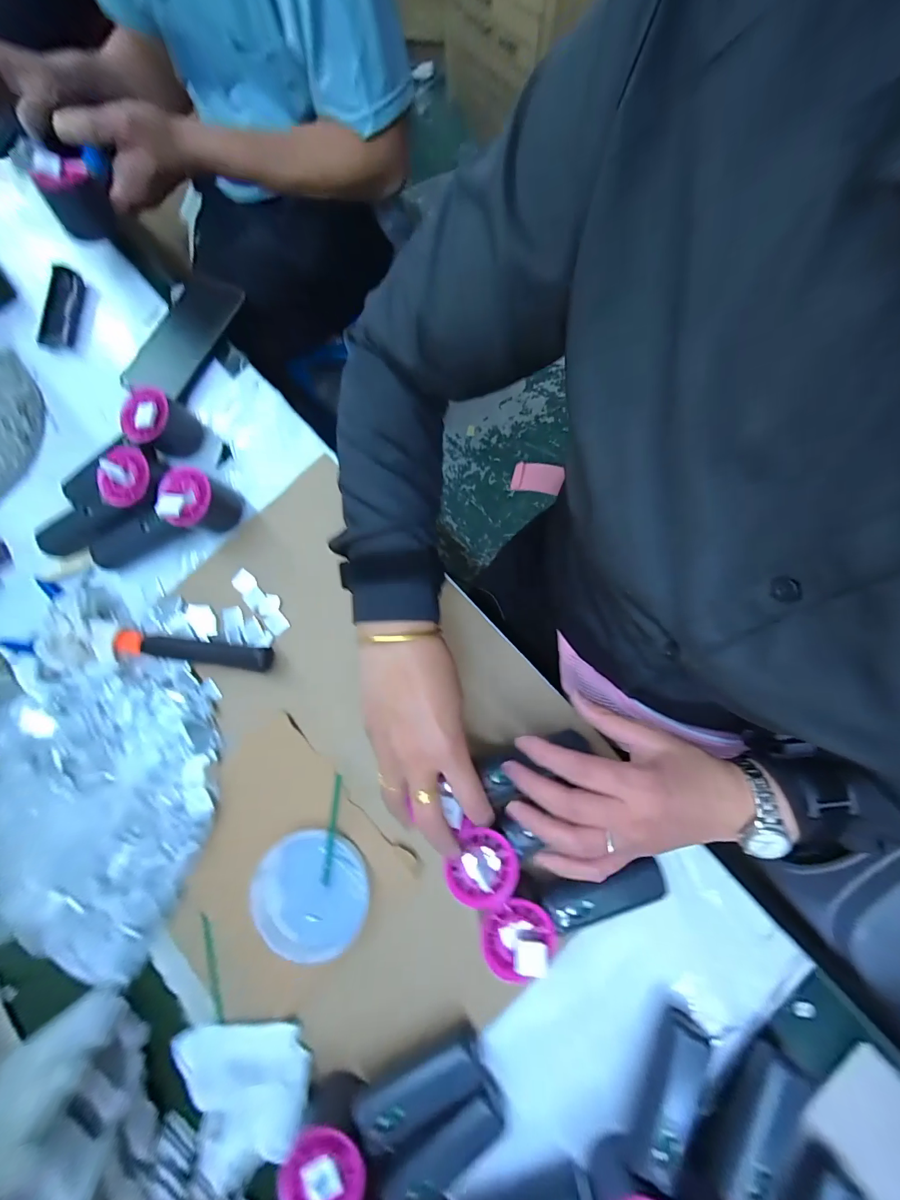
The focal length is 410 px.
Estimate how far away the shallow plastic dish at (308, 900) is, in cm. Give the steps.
Edges: (309, 829), (309, 965)
Real size across the view ≈ 12.2 cm
Apparent size = 965 − 829 = 136 px
Depth = focal length × real size ÷ apparent size = 410 × 12.2 ÷ 136 = 36.8 cm
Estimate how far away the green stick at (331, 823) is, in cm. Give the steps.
Edges: (339, 773), (324, 886)
Real size across the view ≈ 10.5 cm
Apparent size = √((339 − 324)² + (886 − 773)²) = 114 px
Depth = focal length × real size ÷ apparent size = 410 × 10.5 ÷ 114 = 37.8 cm
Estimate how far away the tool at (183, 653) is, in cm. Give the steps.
Edges: (112, 643), (274, 659)
Real size across the view ≈ 16.2 cm
Apparent size = √((274 − 112)² + (659 − 643)²) = 163 px
Depth = focal length × real size ÷ apparent size = 410 × 16.2 ÷ 163 = 40.7 cm
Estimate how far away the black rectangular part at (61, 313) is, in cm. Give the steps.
Edges: (70, 268), (51, 350)
Real size across the view ≈ 10.3 cm
Apparent size = √((70 − 51)² + (350 − 268)²) = 84 px
Depth = focal length × real size ÷ apparent size = 410 × 10.3 ÷ 84 = 50.3 cm
